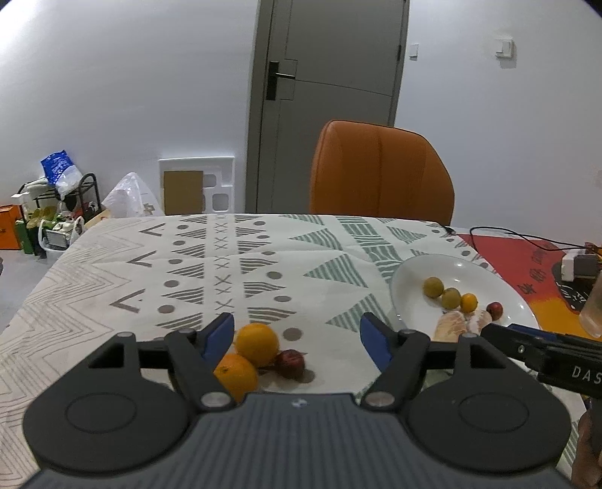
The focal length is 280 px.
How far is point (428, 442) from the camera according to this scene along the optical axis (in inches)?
1.67

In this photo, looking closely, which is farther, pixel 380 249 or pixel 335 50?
pixel 335 50

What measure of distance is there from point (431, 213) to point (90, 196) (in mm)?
1875

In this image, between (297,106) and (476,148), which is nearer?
(476,148)

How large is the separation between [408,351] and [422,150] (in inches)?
32.46

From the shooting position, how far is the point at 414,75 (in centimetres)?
128.8

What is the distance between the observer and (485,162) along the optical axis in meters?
0.917

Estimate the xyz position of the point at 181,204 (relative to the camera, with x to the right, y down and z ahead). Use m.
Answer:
(-0.704, -0.282, 1.559)

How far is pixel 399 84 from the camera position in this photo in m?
1.440

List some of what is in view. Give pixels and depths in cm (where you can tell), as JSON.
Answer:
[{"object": "orange chair", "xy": [380, 175], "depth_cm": 76.5}, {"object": "glass", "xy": [593, 312]}, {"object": "dark red fruit", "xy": [290, 363], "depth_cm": 21.6}]

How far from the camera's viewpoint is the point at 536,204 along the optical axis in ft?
2.257

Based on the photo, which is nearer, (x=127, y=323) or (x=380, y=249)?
(x=127, y=323)

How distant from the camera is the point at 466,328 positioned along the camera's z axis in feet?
0.846

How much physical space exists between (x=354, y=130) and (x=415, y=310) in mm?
570

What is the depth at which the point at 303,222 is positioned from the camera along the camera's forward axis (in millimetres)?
470

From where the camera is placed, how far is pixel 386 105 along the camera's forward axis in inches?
59.42

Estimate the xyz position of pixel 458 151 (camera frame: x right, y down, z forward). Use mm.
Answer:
(727, -455, 1069)

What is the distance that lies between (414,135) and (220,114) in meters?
1.098
